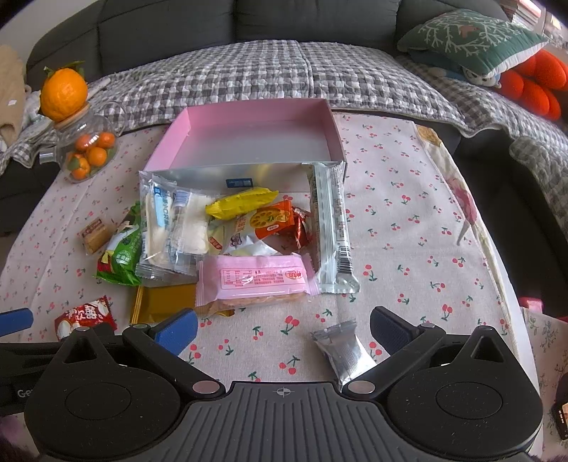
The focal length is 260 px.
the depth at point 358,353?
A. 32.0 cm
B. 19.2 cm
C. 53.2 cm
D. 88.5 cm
B. 19.2 cm
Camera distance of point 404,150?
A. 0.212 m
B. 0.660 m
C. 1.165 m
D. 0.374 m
D. 0.374 m
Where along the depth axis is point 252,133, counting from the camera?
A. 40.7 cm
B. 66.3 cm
A. 40.7 cm
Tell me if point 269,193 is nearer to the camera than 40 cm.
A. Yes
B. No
A. Yes
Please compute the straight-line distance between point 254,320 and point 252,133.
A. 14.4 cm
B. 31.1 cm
B. 31.1 cm
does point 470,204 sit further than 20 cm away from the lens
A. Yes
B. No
A. Yes
